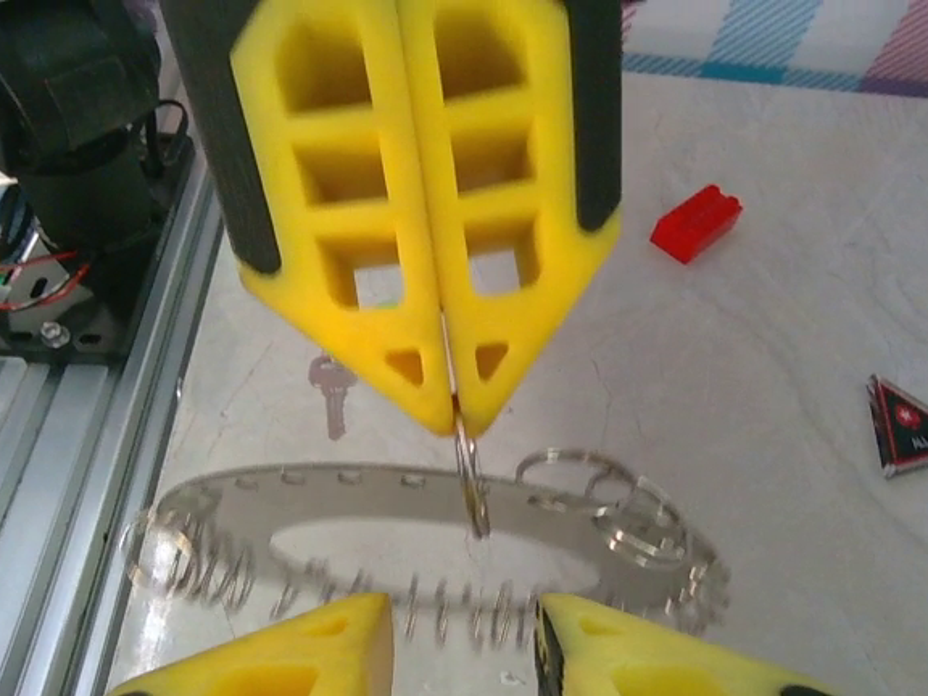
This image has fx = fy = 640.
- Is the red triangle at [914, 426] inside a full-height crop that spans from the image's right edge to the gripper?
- yes
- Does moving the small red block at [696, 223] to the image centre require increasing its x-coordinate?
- no
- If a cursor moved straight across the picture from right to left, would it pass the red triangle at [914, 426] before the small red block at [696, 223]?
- yes
